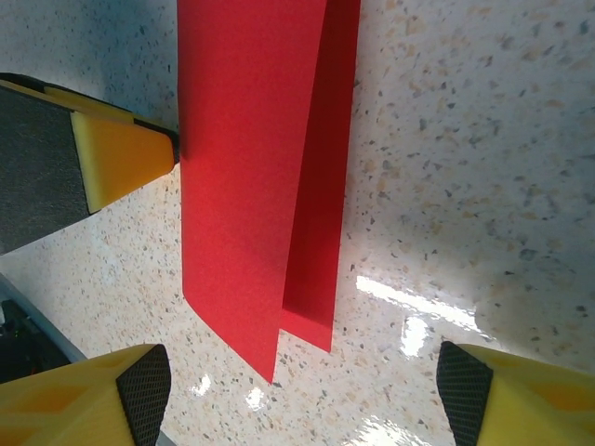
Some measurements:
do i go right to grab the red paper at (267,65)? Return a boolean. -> false
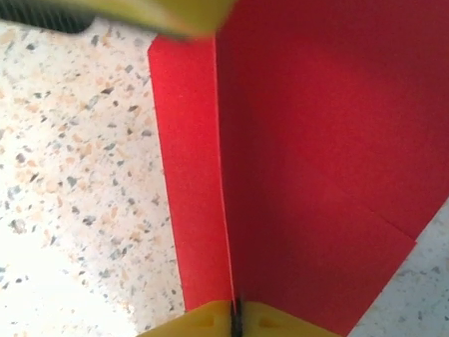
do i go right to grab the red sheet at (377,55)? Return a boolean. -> true
